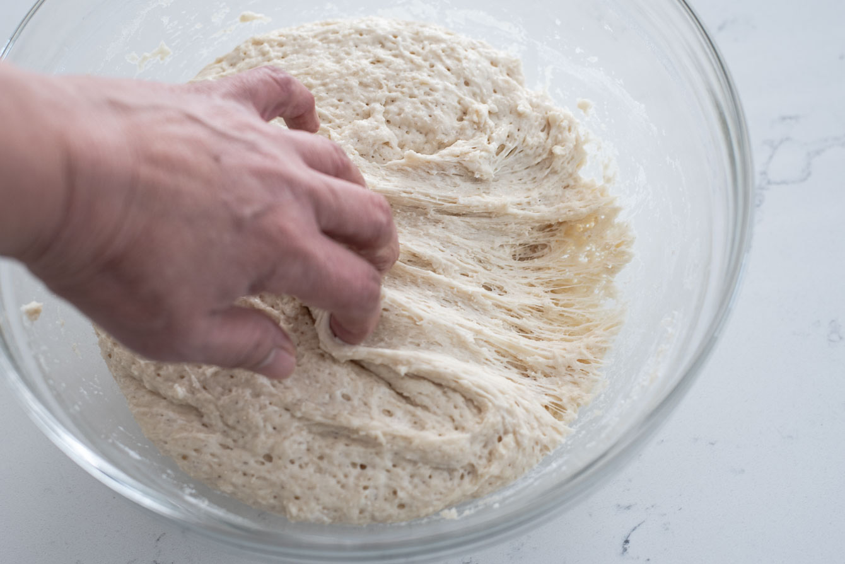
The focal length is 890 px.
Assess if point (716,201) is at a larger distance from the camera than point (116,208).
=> yes
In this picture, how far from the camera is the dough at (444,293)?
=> ~368 millimeters
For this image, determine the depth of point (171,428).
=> ~338 millimeters
